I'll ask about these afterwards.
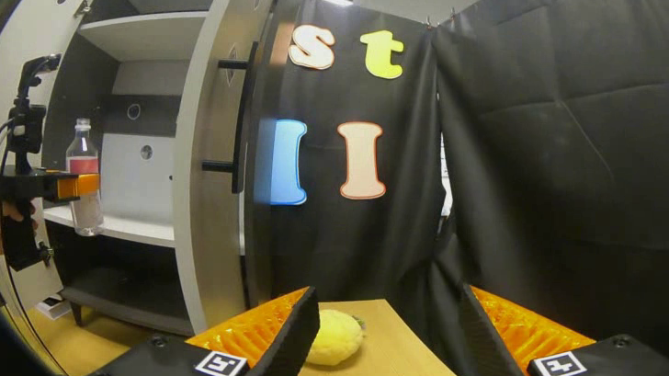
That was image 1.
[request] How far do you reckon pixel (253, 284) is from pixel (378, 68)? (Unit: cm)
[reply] 94.2 cm
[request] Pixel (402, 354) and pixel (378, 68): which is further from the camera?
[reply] pixel (378, 68)
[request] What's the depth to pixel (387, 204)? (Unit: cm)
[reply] 104.5 cm
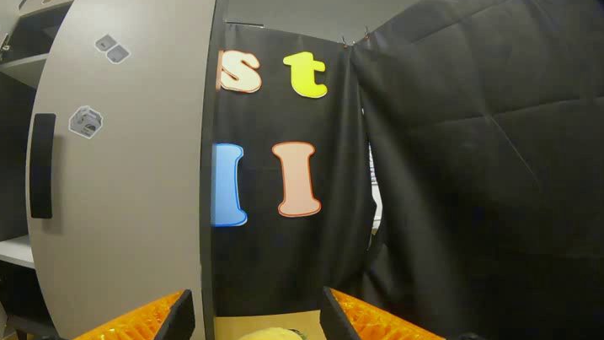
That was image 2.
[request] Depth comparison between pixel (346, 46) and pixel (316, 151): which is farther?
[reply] pixel (346, 46)
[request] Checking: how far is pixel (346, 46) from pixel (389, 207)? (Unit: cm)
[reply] 86.0 cm
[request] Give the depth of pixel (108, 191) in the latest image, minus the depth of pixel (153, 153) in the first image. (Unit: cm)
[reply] -40.9 cm
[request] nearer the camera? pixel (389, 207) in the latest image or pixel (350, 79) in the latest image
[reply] pixel (389, 207) in the latest image
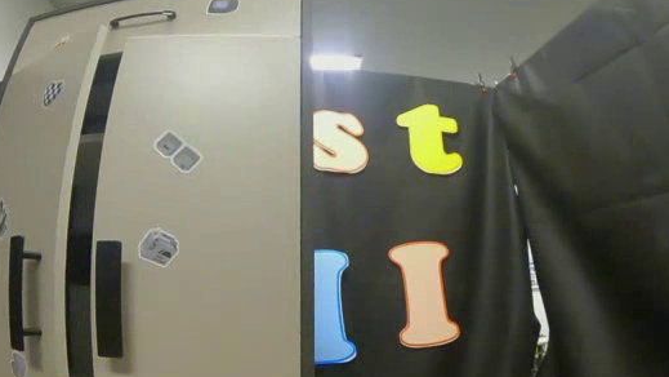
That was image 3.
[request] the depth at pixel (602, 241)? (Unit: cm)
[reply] 74.8 cm
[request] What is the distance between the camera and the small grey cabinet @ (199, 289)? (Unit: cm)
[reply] 42.1 cm
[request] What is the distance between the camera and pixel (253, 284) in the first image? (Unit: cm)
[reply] 44.3 cm
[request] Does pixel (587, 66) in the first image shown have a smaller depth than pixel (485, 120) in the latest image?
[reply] yes
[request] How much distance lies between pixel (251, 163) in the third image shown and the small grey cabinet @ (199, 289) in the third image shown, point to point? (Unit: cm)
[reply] 17.6 cm
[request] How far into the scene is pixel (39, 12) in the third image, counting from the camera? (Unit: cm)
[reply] 203.0 cm
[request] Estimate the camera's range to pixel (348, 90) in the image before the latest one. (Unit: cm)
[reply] 111.3 cm
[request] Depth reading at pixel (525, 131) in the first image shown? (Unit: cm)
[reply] 64.3 cm
